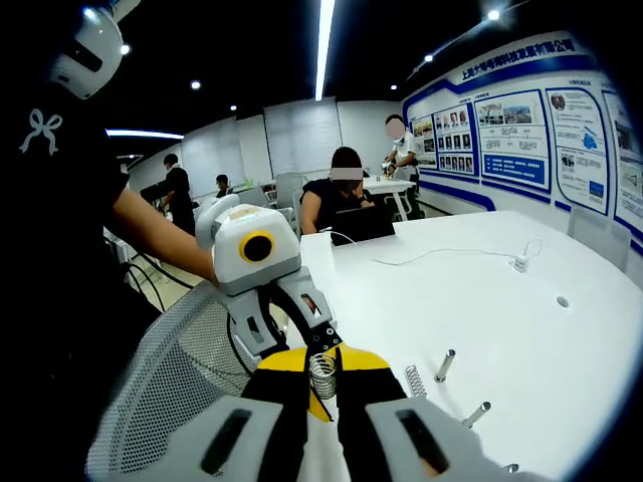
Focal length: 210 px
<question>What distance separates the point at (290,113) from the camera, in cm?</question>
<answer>404.0 cm</answer>
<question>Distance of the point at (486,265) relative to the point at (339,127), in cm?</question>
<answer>467.3 cm</answer>
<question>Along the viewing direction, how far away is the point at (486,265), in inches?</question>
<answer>17.3 in</answer>
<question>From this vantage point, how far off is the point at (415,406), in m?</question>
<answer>0.048 m</answer>
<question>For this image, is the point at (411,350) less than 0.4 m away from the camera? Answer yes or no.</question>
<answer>Yes</answer>
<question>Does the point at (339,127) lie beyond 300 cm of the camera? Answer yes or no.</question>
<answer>Yes</answer>
